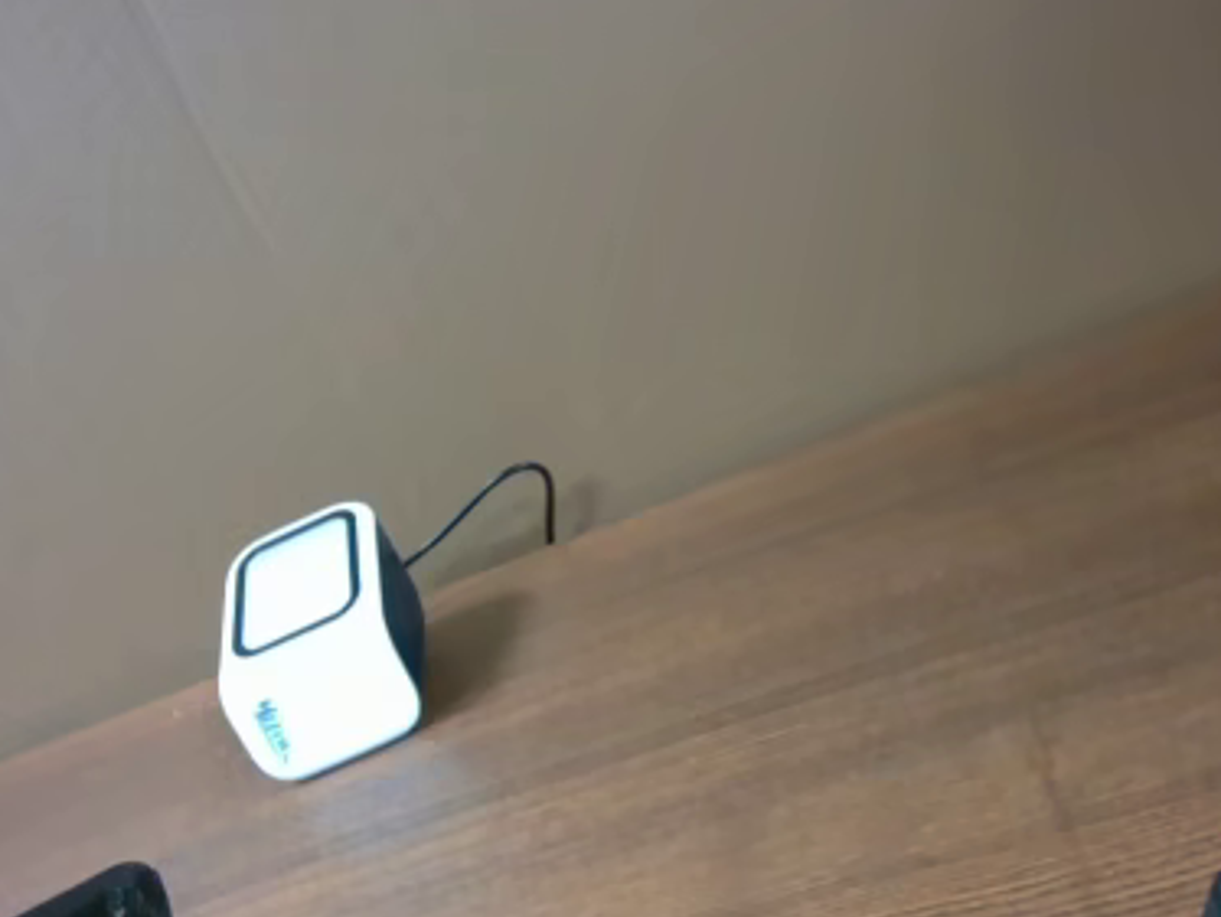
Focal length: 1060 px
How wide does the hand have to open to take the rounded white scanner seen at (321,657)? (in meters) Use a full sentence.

Measured across, the rounded white scanner seen at (321,657) comes to 0.100 meters.

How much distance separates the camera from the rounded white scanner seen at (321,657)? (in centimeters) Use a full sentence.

The rounded white scanner seen at (321,657) lies at roughly 50.1 centimeters from the camera.

